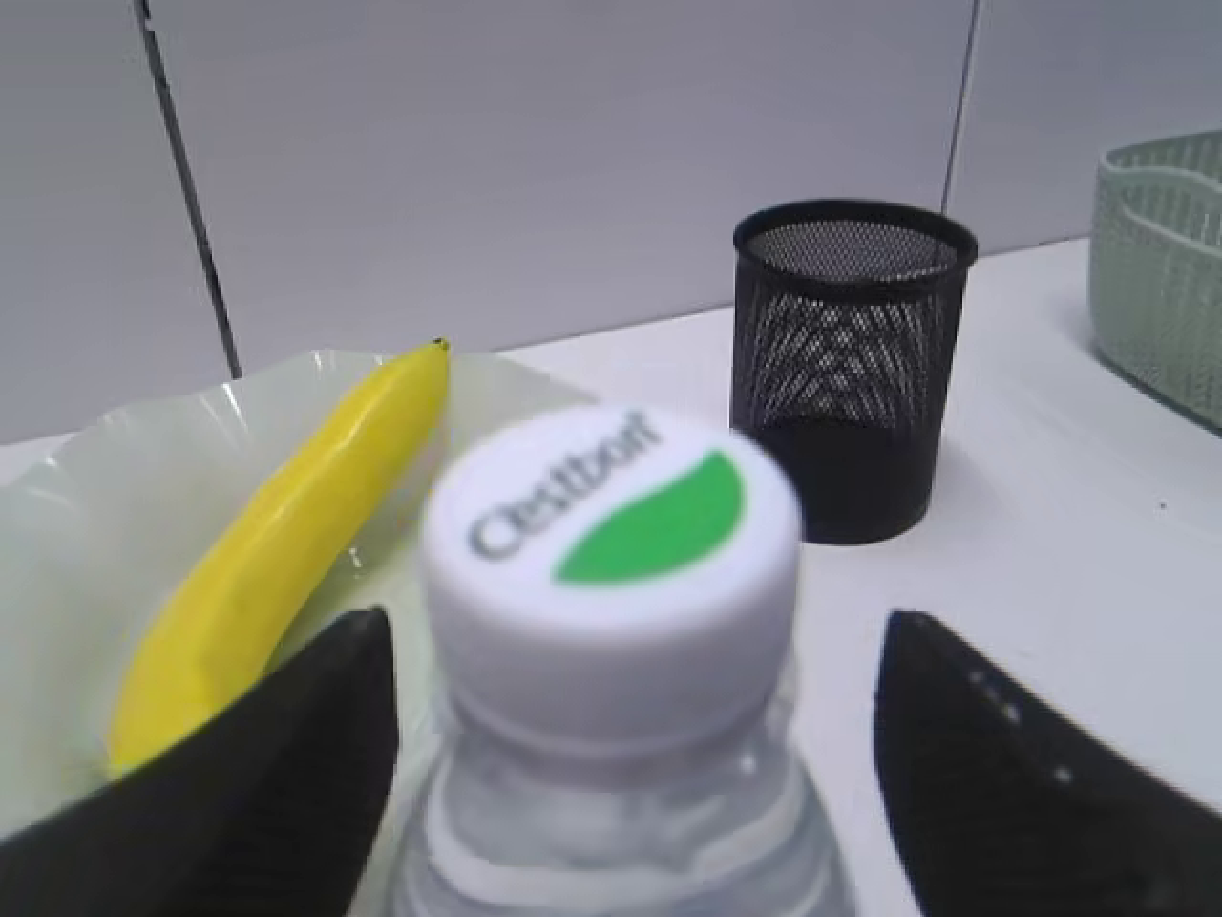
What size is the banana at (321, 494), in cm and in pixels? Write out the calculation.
Actual size ≈ 17.4 cm
Endpoints: (111, 775), (436, 342)
Size in the image = √((436 - 111)² + (775 - 342)²) = 541 px
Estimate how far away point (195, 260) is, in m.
0.41
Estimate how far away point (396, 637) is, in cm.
30.2
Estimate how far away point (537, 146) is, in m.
0.44
